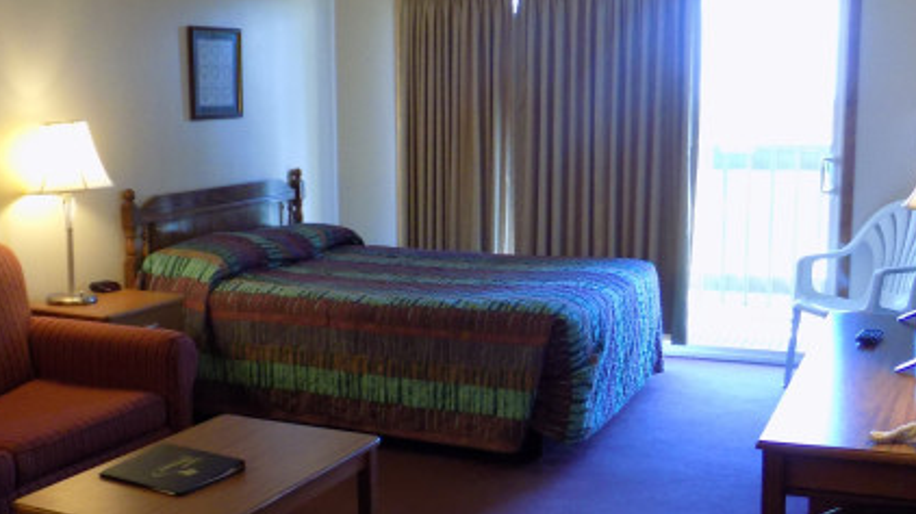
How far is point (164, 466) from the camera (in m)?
2.961
